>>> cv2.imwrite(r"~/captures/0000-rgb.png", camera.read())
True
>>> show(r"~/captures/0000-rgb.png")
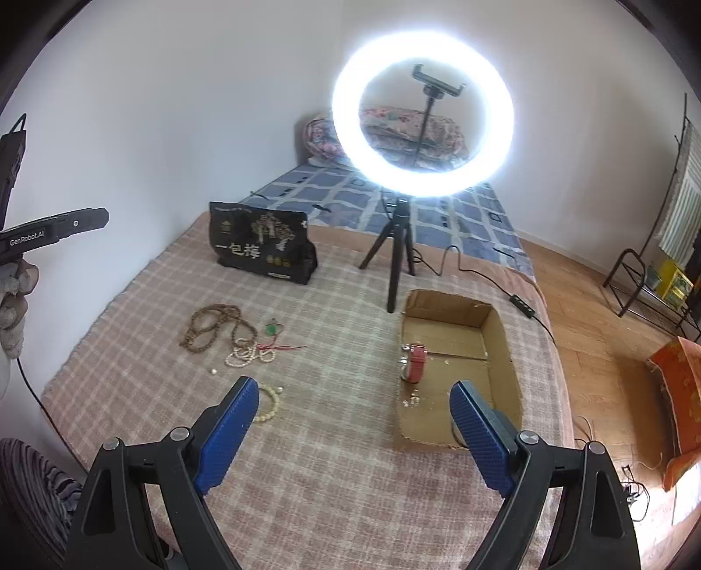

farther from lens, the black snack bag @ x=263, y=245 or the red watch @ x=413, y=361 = the black snack bag
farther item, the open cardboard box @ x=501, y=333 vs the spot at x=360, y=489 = the open cardboard box @ x=501, y=333
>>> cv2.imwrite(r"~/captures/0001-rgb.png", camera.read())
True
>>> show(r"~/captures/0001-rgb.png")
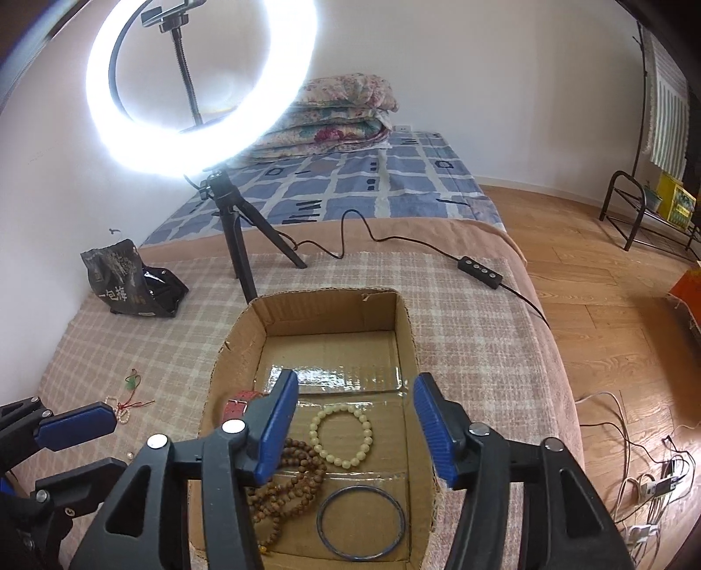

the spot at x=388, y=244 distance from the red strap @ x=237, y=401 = 330 mm
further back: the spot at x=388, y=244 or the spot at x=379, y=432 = the spot at x=388, y=244
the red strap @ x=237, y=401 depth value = 200 mm
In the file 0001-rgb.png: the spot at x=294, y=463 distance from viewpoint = 206 mm
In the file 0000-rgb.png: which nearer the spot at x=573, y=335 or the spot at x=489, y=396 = the spot at x=489, y=396
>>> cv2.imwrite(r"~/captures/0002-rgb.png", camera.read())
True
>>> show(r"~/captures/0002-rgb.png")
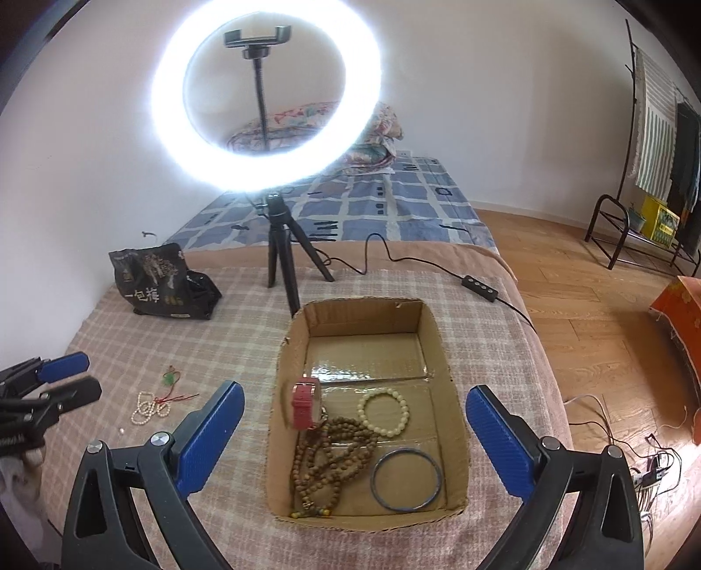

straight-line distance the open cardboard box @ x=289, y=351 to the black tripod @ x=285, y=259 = 133 mm
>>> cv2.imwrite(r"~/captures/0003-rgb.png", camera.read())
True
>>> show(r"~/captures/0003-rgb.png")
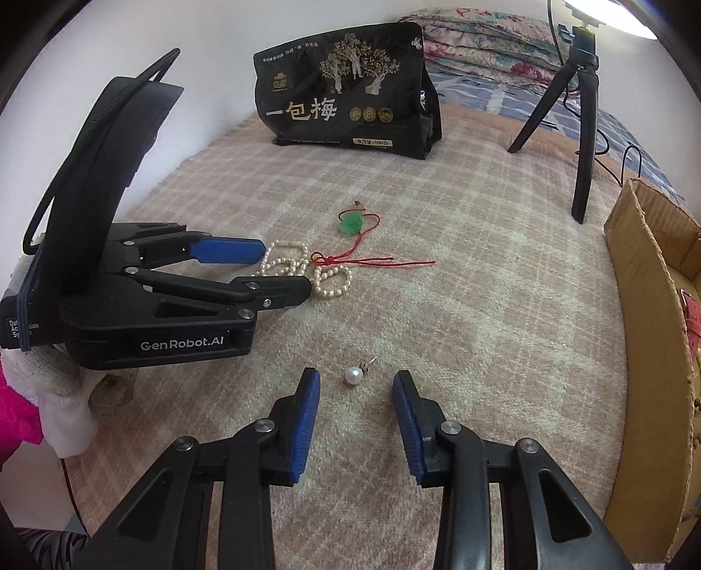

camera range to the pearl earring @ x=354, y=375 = 130 mm
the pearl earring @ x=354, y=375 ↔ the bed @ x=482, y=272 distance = 101 mm
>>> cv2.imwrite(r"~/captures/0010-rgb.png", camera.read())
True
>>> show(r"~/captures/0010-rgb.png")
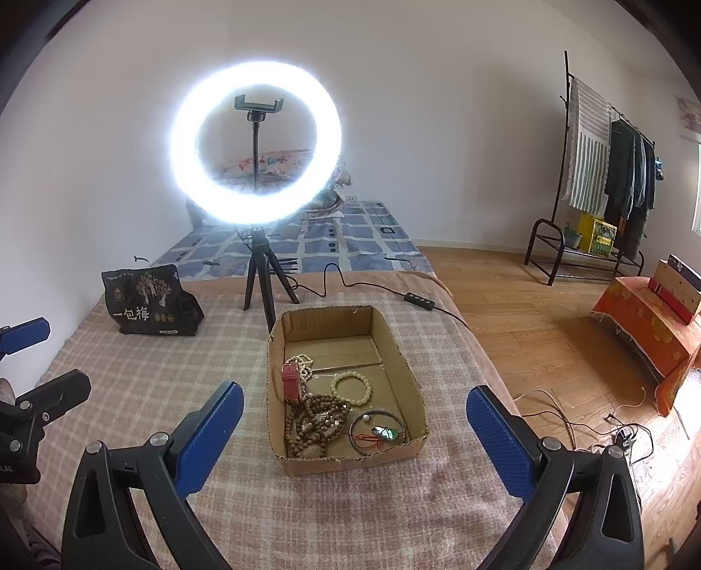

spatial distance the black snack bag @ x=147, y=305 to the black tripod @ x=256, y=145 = 378 mm
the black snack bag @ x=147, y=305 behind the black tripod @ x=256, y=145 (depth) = 100 mm
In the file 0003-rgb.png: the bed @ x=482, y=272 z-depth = 154 mm
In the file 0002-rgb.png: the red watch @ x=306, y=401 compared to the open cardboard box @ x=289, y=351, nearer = the red watch
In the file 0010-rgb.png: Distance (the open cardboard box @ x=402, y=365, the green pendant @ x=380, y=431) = 93 mm
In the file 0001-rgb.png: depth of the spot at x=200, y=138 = 200 mm
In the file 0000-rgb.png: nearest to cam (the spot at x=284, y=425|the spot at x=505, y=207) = the spot at x=284, y=425
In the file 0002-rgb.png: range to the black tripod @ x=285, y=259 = 367 mm
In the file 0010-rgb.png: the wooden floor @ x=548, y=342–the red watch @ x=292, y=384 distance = 1151 mm
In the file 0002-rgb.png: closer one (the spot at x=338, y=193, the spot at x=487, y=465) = the spot at x=487, y=465
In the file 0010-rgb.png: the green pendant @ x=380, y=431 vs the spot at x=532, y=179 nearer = the green pendant @ x=380, y=431
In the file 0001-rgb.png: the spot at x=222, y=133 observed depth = 201 mm
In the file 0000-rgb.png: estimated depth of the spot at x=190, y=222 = 662 mm
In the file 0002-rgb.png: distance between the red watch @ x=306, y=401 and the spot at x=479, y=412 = 190 mm
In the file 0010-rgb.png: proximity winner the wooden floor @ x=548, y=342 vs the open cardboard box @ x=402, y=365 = the open cardboard box
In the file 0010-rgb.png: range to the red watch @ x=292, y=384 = 323 mm
